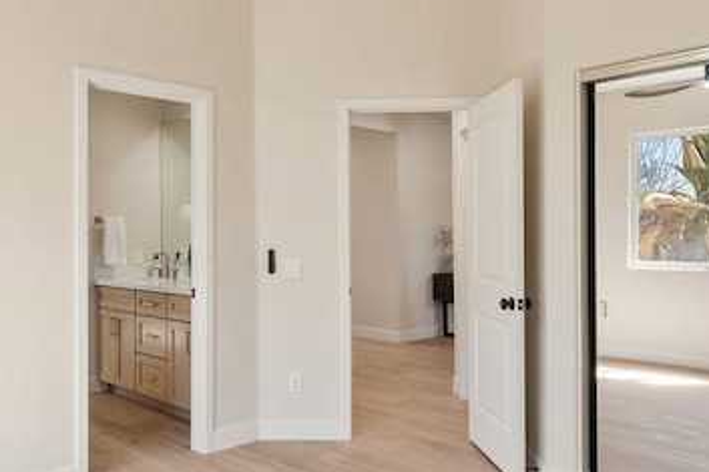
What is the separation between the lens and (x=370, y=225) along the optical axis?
751 centimetres

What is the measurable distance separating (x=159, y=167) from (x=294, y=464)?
2839 millimetres

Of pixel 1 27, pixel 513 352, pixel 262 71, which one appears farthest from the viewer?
pixel 262 71

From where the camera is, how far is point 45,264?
9.67 feet

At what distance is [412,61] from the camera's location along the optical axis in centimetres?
397

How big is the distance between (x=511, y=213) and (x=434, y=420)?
1733 millimetres

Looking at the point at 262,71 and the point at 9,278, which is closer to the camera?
the point at 9,278

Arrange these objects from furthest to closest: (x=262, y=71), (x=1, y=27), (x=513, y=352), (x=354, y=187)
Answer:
1. (x=354, y=187)
2. (x=262, y=71)
3. (x=513, y=352)
4. (x=1, y=27)

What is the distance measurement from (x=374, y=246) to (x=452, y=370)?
2.00 metres

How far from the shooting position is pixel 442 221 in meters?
7.86

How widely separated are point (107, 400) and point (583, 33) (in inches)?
154

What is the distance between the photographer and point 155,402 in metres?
4.47

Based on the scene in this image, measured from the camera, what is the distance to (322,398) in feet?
12.9

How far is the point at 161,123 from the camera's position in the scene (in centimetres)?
524

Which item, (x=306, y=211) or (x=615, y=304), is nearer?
(x=615, y=304)

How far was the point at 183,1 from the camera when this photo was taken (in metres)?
3.55

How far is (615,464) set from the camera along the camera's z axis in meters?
3.24

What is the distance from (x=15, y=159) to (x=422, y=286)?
17.6ft

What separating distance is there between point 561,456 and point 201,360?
6.43 feet

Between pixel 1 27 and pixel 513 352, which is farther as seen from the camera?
pixel 513 352

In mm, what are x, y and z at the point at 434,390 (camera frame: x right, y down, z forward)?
(616, 1227, 5198)

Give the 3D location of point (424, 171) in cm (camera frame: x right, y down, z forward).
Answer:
(78, -74, 756)

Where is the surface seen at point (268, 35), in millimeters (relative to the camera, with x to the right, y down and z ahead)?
(-544, -1240, 3931)
